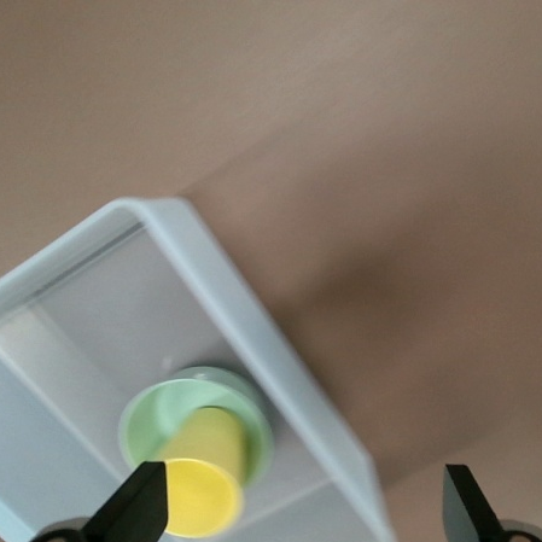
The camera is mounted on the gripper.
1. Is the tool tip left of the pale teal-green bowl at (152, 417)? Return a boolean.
False
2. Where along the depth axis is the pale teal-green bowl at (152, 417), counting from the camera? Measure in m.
Around 0.421 m
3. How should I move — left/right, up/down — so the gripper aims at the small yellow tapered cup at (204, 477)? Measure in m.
Left 0.089 m and down 0.090 m
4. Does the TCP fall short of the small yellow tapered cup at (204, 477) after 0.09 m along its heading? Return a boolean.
True
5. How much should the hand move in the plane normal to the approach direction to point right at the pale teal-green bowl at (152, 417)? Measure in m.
Left 0.157 m and down 0.070 m
